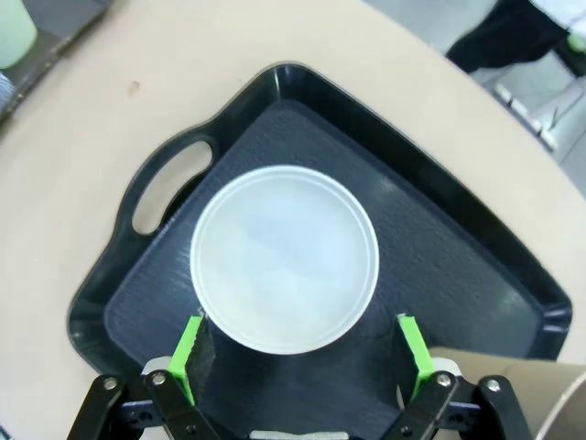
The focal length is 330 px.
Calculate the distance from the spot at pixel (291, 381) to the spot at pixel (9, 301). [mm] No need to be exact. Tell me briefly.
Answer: I get 260 mm.
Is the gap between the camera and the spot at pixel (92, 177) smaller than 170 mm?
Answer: No.
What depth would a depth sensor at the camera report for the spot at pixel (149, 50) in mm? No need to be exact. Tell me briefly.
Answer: I'd estimate 267 mm.
